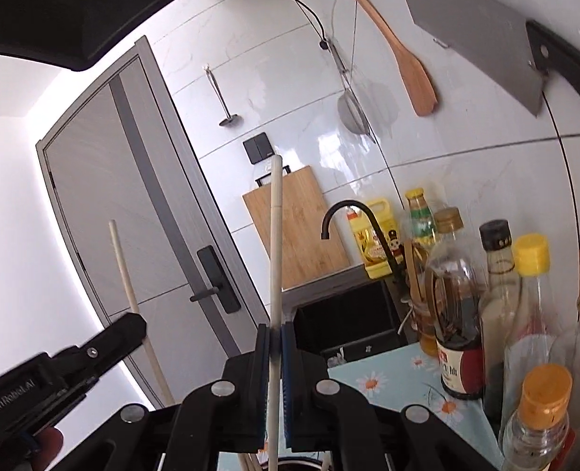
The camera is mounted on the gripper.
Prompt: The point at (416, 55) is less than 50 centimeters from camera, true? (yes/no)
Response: yes

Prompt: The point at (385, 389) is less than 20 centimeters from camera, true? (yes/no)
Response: no

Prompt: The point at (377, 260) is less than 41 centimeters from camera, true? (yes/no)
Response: no

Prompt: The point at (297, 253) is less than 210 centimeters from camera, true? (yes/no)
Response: yes

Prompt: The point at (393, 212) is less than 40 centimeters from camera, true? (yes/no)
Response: no

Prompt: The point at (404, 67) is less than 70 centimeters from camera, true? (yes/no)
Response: yes

